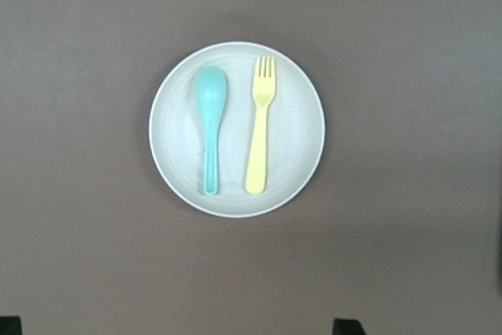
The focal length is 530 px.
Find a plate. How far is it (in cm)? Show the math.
Location: (301, 129)
Opposite edges: (148, 130), (324, 130)
Size in pixels = 324 - 148 = 176 px
Actual size ≈ 20.1 cm
Depth = focal length × actual size / size in pixels = 530 × 20.1 / 176 = 60.5 cm
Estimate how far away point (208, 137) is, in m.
0.605
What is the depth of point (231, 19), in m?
0.607
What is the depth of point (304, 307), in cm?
63.7
